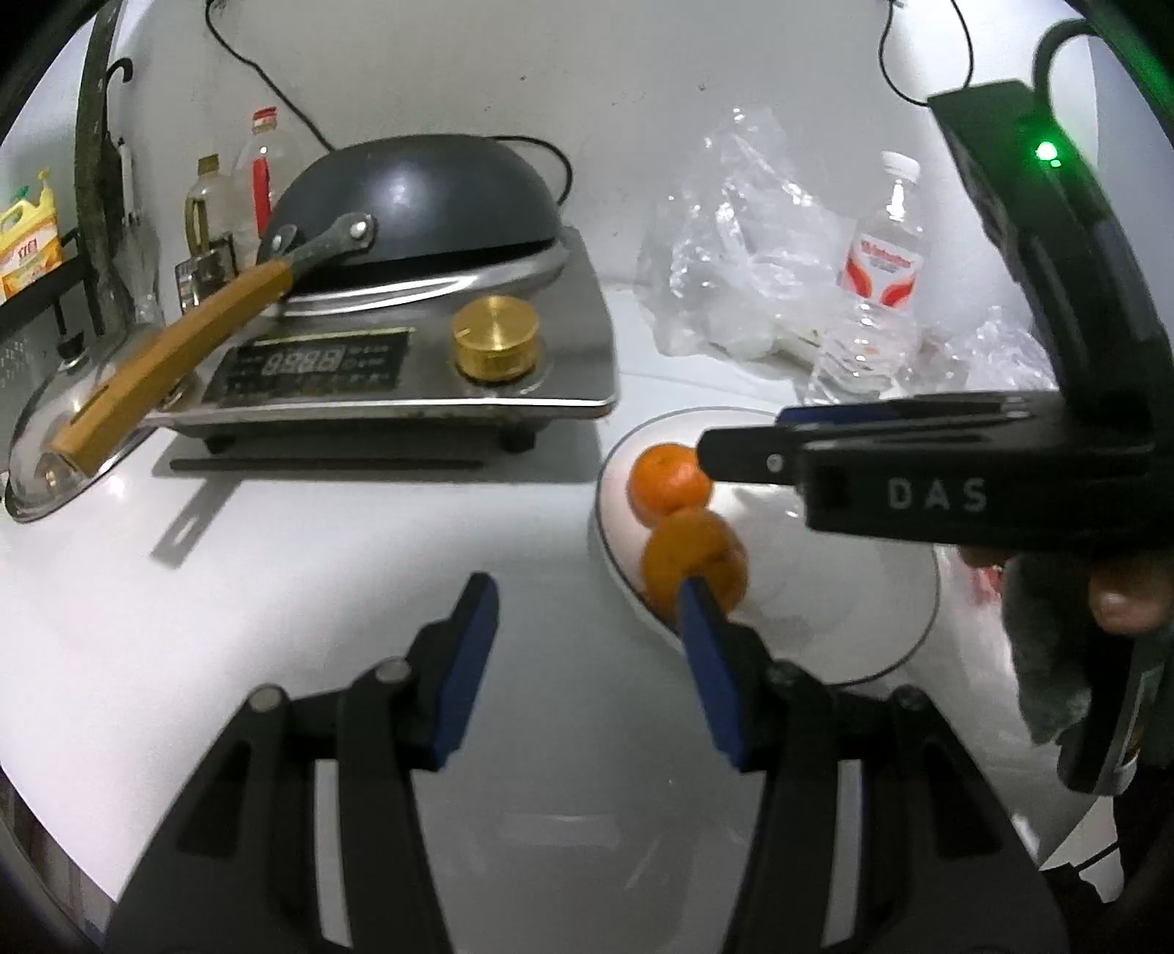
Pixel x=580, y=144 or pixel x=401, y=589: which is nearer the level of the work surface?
pixel x=401, y=589

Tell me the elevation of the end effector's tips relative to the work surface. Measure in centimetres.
approximately 5.2 cm

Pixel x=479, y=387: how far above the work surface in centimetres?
approximately 6.5 cm

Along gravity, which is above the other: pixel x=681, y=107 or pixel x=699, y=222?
pixel x=681, y=107

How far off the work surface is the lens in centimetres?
approximately 16.2 cm

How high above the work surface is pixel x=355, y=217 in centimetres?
approximately 13.1 cm

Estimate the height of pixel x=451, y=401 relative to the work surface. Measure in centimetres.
approximately 6.2 cm

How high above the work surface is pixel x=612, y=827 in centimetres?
approximately 0.0 cm

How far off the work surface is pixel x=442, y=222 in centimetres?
approximately 11.9 cm

